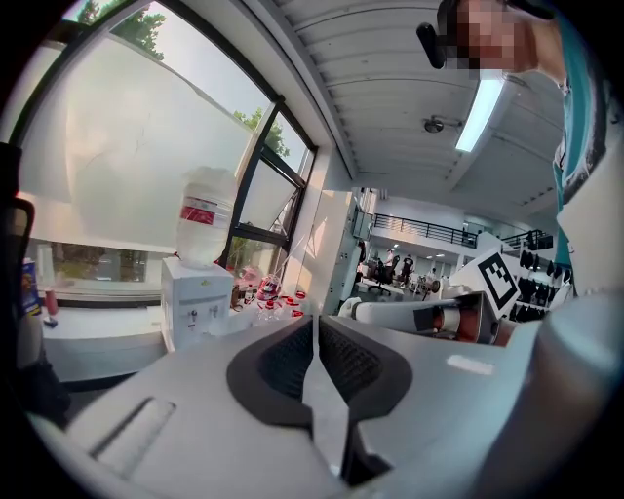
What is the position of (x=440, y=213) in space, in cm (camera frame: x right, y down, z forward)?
(583.0, -154.2, 545.7)

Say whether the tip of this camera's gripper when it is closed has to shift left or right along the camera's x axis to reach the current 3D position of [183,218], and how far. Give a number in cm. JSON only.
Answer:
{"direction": "left", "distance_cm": 55.1}

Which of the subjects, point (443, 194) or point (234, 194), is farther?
point (443, 194)

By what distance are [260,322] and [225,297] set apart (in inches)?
25.69

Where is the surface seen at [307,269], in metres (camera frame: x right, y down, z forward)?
(-0.069, 0.274, 1.805)

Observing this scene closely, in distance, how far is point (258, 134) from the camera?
1128 millimetres

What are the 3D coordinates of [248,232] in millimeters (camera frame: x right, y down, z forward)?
(-623, -144, 1341)

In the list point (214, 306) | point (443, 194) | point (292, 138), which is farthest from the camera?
point (443, 194)

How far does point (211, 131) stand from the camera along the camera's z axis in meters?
0.823

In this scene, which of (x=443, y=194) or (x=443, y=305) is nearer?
(x=443, y=305)

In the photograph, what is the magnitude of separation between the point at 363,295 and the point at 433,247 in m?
4.914

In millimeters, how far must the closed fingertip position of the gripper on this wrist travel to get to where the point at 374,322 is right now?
54

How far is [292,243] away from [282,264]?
0.326 m

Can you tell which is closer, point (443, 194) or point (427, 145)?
point (427, 145)

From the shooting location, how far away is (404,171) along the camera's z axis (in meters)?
2.317

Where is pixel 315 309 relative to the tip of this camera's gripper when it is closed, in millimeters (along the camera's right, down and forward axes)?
(19, 697, 1589)

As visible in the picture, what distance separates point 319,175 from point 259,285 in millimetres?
1597

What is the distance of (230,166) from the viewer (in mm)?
1081

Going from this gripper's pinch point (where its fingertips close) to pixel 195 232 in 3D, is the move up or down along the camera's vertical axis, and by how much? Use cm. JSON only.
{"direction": "up", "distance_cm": 11.6}

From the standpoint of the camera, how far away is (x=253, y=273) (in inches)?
68.28

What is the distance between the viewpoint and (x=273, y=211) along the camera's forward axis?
1791 millimetres

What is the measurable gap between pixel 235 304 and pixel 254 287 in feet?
0.887

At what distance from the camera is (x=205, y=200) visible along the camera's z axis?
0.518 m

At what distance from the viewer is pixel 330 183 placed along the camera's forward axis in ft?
6.728

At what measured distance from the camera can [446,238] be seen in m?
5.396

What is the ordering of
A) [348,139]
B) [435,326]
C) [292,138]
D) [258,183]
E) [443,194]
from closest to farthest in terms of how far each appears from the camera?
[435,326]
[258,183]
[292,138]
[348,139]
[443,194]

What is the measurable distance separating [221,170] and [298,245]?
1.406 m
